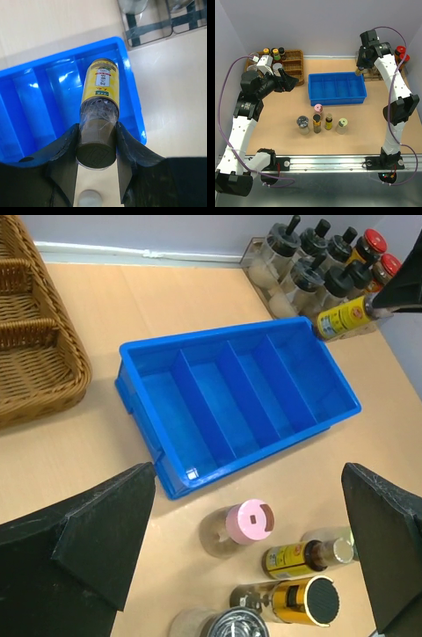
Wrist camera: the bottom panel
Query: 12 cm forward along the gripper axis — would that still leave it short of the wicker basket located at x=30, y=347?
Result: yes
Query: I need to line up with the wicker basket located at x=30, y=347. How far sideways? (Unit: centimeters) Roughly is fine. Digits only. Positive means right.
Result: -29
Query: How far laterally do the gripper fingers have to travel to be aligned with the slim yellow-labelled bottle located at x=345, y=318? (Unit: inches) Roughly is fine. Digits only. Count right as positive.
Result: 5
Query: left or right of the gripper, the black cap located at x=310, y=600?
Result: right
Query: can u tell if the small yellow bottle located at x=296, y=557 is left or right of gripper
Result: right
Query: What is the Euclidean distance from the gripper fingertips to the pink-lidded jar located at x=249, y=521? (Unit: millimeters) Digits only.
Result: 246
